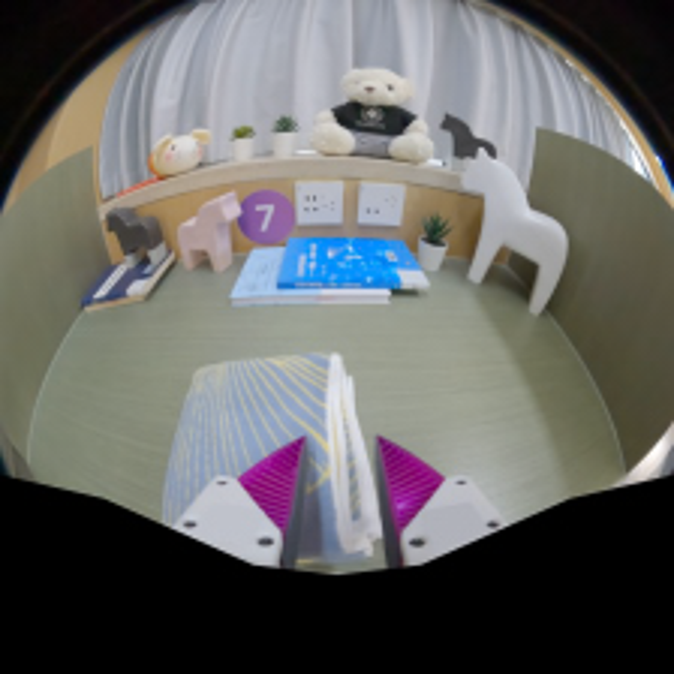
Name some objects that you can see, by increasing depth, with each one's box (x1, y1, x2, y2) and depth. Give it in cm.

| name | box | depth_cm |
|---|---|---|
| white horse figurine | [463, 147, 569, 316] | 36.0 |
| plush toy | [117, 129, 211, 196] | 37.9 |
| black horse figurine | [108, 208, 168, 268] | 37.9 |
| pink horse figurine | [178, 193, 241, 271] | 40.8 |
| blue book | [229, 247, 391, 307] | 41.4 |
| black horse figurine | [439, 114, 496, 159] | 41.5 |
| small potted plant | [271, 114, 298, 159] | 42.1 |
| blue book | [277, 238, 430, 289] | 43.3 |
| small potted plant | [232, 126, 256, 162] | 44.5 |
| white wall socket | [295, 181, 343, 226] | 45.6 |
| white wall socket | [358, 181, 406, 226] | 45.8 |
| purple round sign | [238, 190, 295, 244] | 46.8 |
| small potted plant | [418, 214, 451, 271] | 47.9 |

